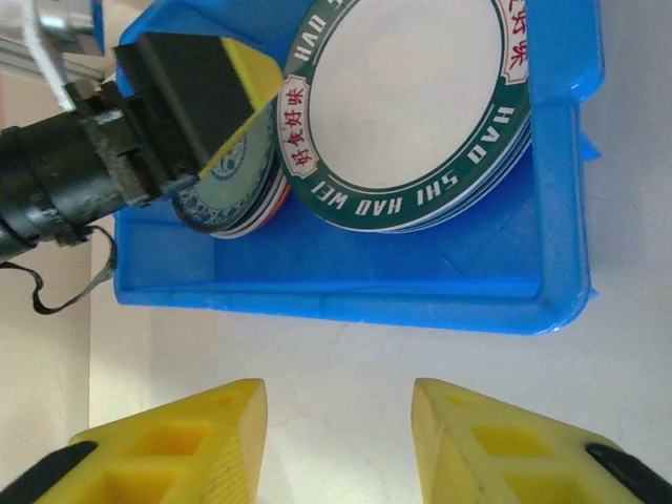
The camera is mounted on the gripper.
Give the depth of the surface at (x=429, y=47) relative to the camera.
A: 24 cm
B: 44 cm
A
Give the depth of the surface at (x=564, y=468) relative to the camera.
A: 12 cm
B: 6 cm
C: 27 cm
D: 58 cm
B
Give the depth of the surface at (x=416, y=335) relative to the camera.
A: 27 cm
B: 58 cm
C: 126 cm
A
